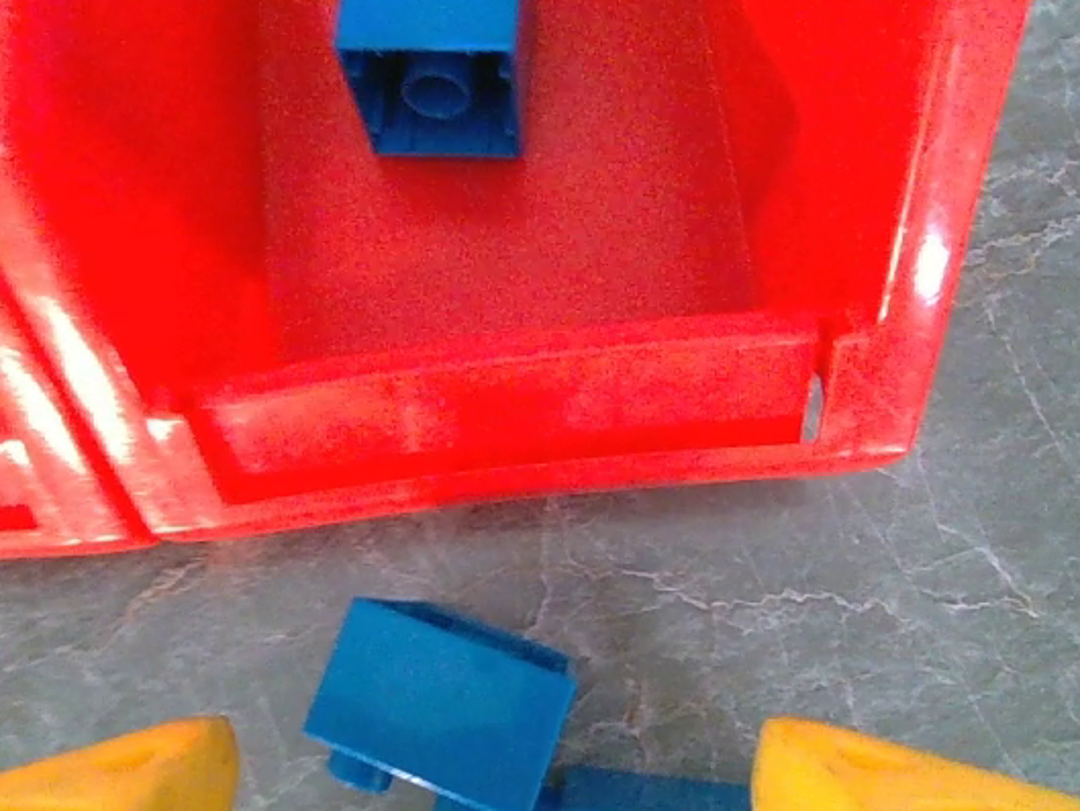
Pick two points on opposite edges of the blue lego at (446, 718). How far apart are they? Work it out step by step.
True size ≈ 3.1 cm
Edge pixels: (326, 673), (551, 758)
Size in the image = √((551 - 326)² + (758 - 673)²) = 241 px
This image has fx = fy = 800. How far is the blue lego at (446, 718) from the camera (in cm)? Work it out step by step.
Distance = focal length · true size / size in the image = 800 · 3.1 / 241 = 10.3 cm
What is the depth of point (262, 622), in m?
0.16
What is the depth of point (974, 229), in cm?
15.6
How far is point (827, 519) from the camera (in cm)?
14.9
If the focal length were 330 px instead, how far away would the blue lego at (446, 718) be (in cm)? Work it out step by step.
Distance = focal length · true size / size in the image = 330 · 3.1 / 241 = 4.2 cm
